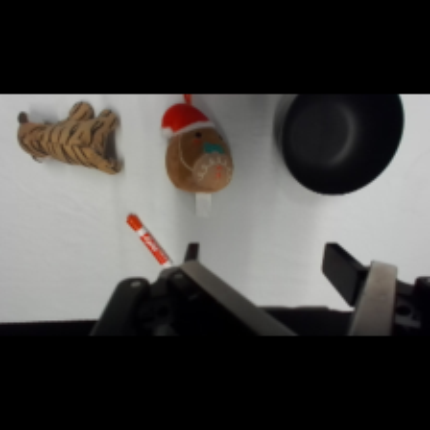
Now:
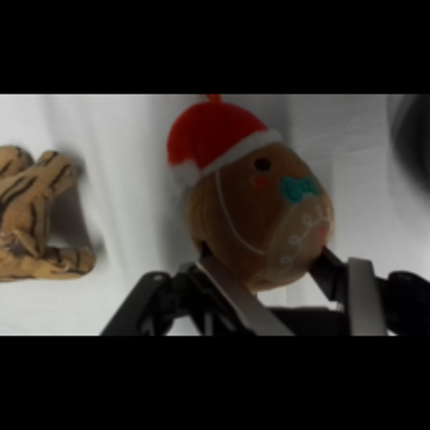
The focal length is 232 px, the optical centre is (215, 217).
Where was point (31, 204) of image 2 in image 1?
[102, 133]
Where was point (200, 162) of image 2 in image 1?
[173, 129]
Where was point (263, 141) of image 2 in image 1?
[202, 125]
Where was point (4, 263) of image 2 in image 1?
[91, 156]
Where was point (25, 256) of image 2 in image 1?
[99, 155]
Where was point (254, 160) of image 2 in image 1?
[195, 132]
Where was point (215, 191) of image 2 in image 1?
[180, 141]
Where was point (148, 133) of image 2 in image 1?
[155, 109]
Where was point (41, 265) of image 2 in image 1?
[102, 161]
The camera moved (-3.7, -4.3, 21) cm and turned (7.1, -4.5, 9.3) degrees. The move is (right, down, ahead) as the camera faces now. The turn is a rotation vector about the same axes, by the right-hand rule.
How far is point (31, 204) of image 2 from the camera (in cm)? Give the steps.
Same point in image 1: (102, 133)
Lens distortion: small
Without the rotation = (102, 133) rotated by (-7.1, 4.5, -9.3) degrees = (118, 183)
Parallax in x = 118 − 31 = 87 px
Pixels from centre = 118 − 215 = -97 px
Depth = (focal length × move right − pixels from centre × move ahead) ÷ parallax = (232 × (-3.7) − (-97) × 21) ÷ 87 = (-858.4 − (-2037)) ÷ 87 = 1178.6 ÷ 87 = 13.5 cm
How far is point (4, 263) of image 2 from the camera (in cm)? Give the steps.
Same point in image 1: (91, 156)
Lens distortion: small
Without the rotation = (91, 156) rotated by (-7.1, 4.5, -9.3) degrees = (110, 206)
Parallax in x = 110 − 4 = 106 px
Pixels from centre = 110 − 215 = -105 px
Depth = (focal length × move right − pixels from centre × move ahead) ÷ parallax = (232 × (-3.7) − (-105) × 21) ÷ 106 = (-858.4 − (-2205)) ÷ 106 = 1346.6 ÷ 106 = 12.7 cm
